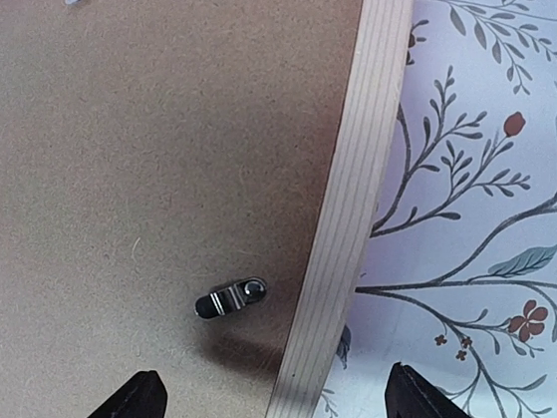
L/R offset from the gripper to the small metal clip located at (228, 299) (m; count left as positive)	0.015
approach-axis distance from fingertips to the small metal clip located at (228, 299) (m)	0.025
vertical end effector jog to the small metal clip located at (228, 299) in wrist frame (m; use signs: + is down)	-0.015
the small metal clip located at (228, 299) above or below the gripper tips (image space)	above
